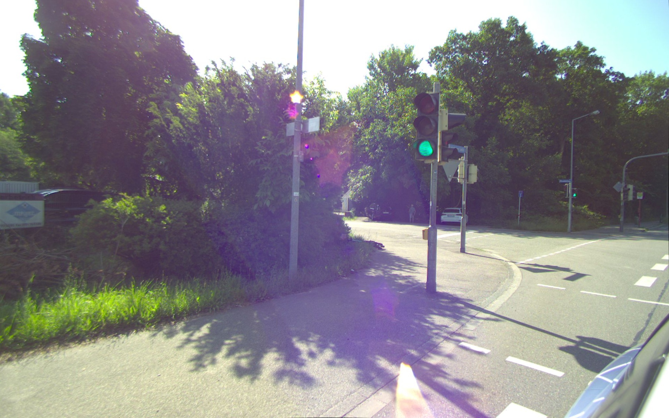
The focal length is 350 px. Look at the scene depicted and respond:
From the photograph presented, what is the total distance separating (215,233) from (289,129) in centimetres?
249

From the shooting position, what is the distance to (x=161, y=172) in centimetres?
913

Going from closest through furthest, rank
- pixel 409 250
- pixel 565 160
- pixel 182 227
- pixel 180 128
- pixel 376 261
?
pixel 182 227 < pixel 180 128 < pixel 376 261 < pixel 409 250 < pixel 565 160

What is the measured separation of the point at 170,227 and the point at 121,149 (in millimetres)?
6927

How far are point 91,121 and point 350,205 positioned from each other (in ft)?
92.9

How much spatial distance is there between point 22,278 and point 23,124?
10.8m

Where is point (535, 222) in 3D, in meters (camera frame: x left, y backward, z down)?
(-15.44, -26.06, 1.24)

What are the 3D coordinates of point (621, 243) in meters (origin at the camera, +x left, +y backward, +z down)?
(-12.31, -14.63, 1.56)

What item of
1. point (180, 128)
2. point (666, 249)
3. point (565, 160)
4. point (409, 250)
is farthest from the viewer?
point (565, 160)

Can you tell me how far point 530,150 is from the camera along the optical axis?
1363 inches

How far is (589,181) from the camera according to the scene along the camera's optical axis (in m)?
34.6

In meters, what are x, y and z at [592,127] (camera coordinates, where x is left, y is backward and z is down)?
(-28.53, -37.59, -8.13)

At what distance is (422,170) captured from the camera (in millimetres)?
27303

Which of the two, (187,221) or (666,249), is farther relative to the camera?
(666,249)

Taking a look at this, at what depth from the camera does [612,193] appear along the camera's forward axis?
33.7m

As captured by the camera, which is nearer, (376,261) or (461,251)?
(376,261)

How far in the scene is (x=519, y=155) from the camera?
3406cm

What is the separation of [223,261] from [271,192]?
64.5 inches

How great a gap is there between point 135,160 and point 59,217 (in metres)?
4.93

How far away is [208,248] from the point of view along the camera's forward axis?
6574 mm

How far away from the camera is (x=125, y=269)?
23.9 ft

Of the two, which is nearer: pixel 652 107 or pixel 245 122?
pixel 245 122

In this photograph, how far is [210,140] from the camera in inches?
269
